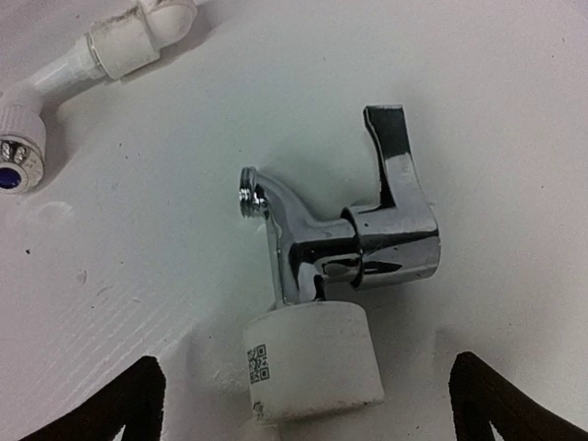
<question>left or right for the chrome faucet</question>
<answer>right</answer>
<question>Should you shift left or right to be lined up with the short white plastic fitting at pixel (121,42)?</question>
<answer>left</answer>
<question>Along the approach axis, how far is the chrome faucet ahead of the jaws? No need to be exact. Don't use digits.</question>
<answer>three centimetres</answer>
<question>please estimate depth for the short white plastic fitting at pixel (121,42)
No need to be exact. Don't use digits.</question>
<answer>fourteen centimetres</answer>
